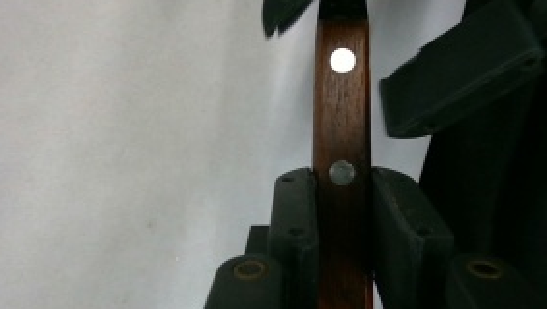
Depth comparison of the surface at (205,194) and the surface at (341,213): the farther is the surface at (205,194).
The surface at (180,136) is at a depth of 0.143 m.
The range from the camera to the surface at (447,16) is 0.158 m.
The distance from the surface at (447,16) to the surface at (55,74) is 0.139 m.
The range from the camera to the surface at (55,74) is 0.138 m.
A straight line from the surface at (49,22) to the surface at (256,138) would be 0.074 m long.
